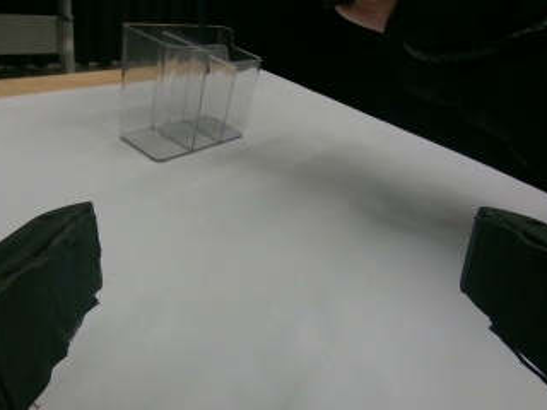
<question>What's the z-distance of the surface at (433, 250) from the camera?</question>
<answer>12.9 inches</answer>
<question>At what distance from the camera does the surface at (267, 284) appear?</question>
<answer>9.5 inches</answer>
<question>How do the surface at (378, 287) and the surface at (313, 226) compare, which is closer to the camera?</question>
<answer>the surface at (378, 287)</answer>
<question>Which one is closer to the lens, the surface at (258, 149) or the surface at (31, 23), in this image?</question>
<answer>the surface at (258, 149)</answer>
